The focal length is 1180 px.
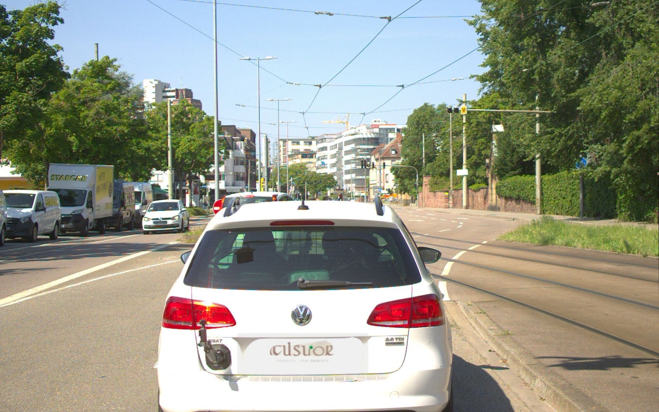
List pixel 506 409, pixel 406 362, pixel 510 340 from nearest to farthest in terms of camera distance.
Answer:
pixel 406 362 < pixel 506 409 < pixel 510 340

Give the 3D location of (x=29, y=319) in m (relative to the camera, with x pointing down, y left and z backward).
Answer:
(1.45, 3.68, -14.56)

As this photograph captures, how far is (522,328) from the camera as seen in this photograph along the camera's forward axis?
12.4m

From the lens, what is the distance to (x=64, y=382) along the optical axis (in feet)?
31.6

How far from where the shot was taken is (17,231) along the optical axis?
39.4 meters

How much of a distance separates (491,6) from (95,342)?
42669 mm

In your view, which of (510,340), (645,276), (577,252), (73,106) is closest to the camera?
(510,340)

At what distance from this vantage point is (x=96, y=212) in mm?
50547

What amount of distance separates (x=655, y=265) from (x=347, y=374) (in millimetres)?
18725

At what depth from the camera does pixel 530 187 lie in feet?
259

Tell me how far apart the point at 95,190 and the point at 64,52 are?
21.0ft

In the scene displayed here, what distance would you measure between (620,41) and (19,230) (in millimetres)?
24825

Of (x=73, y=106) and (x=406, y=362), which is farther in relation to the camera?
(x=73, y=106)

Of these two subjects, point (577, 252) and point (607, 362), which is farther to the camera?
point (577, 252)

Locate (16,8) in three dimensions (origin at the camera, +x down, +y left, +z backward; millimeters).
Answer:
(-7904, 12824, -48503)

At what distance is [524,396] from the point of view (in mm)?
8957

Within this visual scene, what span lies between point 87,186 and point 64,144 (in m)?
7.71

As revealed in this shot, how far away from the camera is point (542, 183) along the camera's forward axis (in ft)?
245

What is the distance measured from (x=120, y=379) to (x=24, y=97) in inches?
1561

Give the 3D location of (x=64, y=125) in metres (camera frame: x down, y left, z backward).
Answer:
(-3.66, 12.78, -57.12)

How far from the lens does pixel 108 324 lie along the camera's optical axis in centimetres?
1399

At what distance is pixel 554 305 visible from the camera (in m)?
15.2

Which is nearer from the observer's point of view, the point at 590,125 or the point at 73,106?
the point at 590,125
